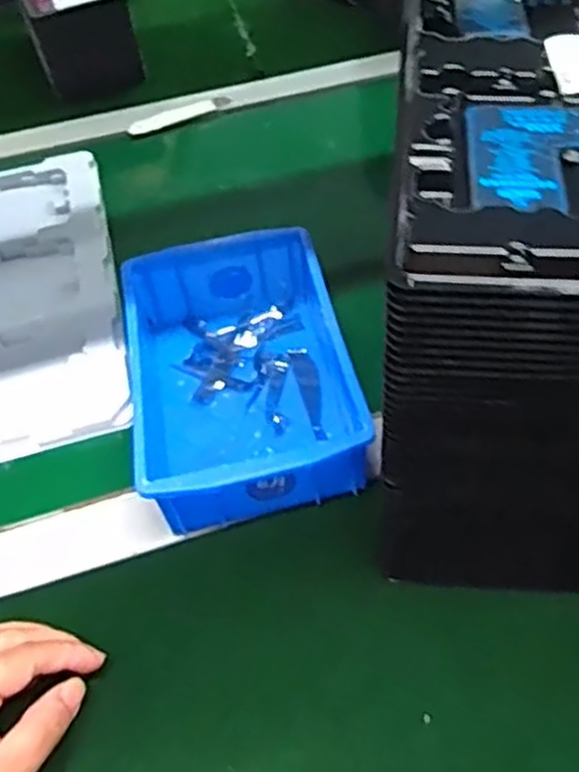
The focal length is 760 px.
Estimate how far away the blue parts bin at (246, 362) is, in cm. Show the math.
Opposite edges: (207, 240), (269, 515)
Physical size ≈ 18.4 cm
Size in the image = √((269 - 207)² + (515 - 240)²) = 282 px
Depth = focal length × physical size / size in the image = 760 × 18.4 / 282 = 49.6 cm
